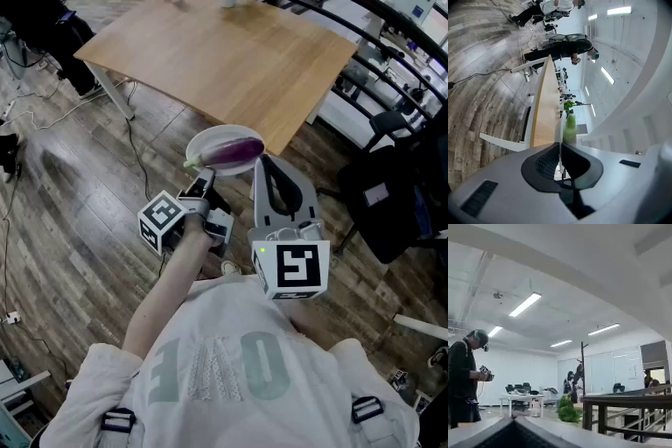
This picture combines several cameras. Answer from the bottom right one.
Operator: Compute the norm of the vector from pixel x=518, y=286 to pixel x=465, y=361. (Unit: metres)
Robot: 2.90 m
Operator: How long would a straight line from pixel x=477, y=260 to pixel x=538, y=346 be in metres?
Robot: 4.47 m
Operator: what's the real distance pixel x=638, y=341 to pixel x=542, y=328
(Unit: metres)
Robot: 3.57 m
Operator: Ranking pixel x=518, y=286 and pixel x=538, y=346 by distance from the camera, which comes out farther?
Robot: pixel x=538, y=346
Operator: Estimate how far from the lens pixel x=523, y=326 is. (Unit: metres)
Robot: 6.06 m
Operator: Camera-to-pixel x=465, y=361 range in metres?
Robot: 1.31 m
Operator: Which one's nearer, pixel x=542, y=328 or pixel x=638, y=341?
Robot: pixel x=638, y=341
Operator: Compute the depth of pixel x=477, y=260 in camera coordinates. (Unit: metres)
Robot: 2.59 m
